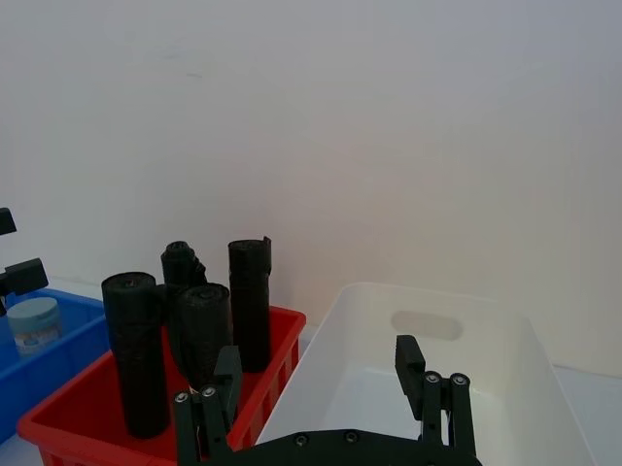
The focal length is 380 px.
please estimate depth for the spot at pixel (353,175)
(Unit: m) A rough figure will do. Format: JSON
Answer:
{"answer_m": 0.49}
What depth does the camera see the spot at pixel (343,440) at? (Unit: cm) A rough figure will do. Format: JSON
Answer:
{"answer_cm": 10}
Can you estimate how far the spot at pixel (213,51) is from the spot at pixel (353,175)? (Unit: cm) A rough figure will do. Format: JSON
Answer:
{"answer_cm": 24}
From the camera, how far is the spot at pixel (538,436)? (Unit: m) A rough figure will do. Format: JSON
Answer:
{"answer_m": 0.31}
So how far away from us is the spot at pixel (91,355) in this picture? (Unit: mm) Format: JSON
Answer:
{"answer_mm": 447}
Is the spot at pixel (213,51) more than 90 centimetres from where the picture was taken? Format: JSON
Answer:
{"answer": false}
